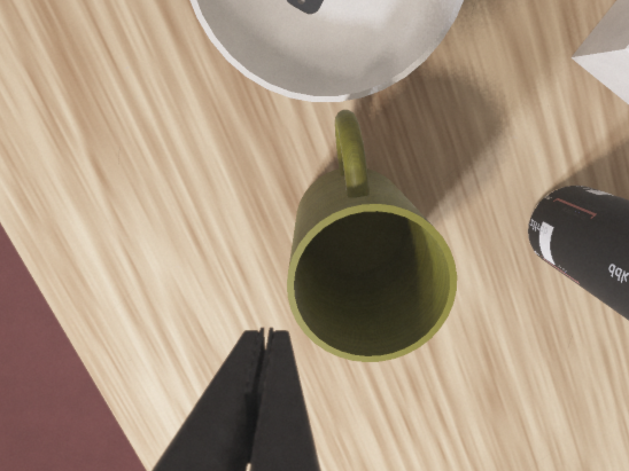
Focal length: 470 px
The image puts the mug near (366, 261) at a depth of 12.0 inches.
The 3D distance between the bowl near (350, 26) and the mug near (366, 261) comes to 5.6 inches.
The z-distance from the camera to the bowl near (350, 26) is 10.4 inches.
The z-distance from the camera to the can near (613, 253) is 8.5 inches.
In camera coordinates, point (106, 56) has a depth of 10.7 inches.
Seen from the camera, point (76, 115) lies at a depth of 11.1 inches.
